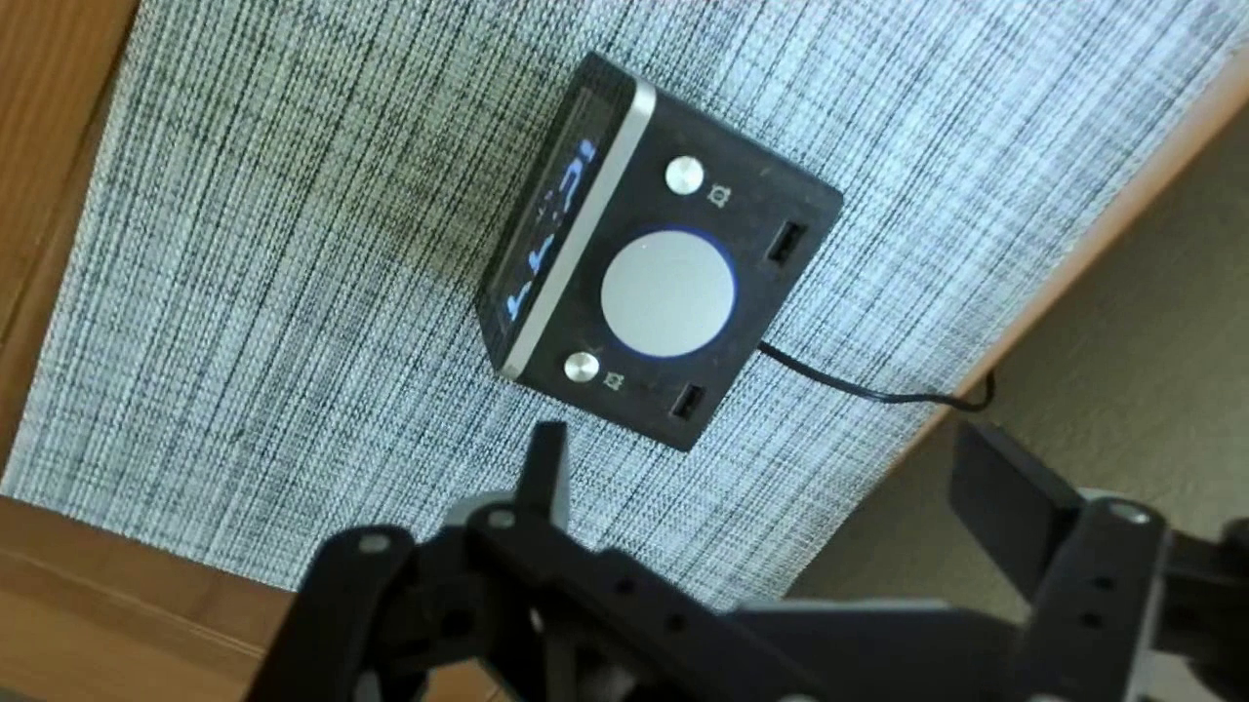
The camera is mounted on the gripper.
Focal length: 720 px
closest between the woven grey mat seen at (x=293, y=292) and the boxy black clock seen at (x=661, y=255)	boxy black clock
